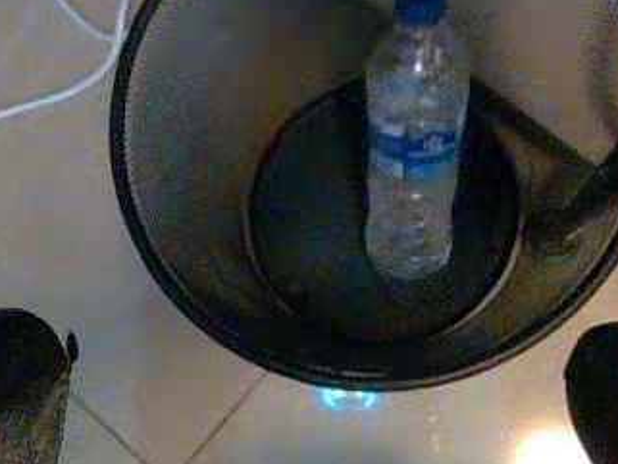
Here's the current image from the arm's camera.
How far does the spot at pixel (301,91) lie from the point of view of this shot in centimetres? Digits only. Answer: 59.2
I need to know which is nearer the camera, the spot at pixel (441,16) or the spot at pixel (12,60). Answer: spot at pixel (441,16)
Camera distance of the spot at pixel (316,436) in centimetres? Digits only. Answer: 61.5
